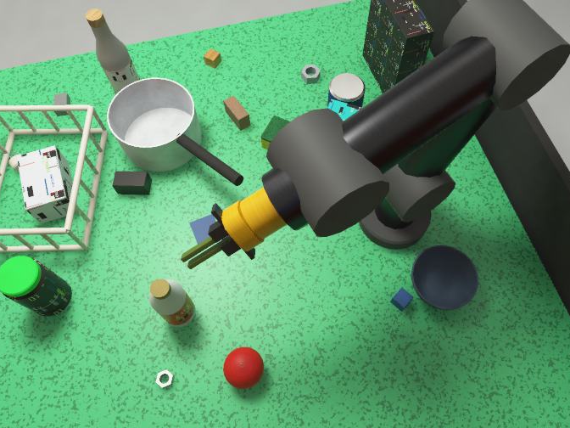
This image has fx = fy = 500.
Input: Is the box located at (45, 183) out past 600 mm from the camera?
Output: yep
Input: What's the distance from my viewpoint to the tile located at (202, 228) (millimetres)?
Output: 993
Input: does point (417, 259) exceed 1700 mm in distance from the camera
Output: nope
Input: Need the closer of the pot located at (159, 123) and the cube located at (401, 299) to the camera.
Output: cube
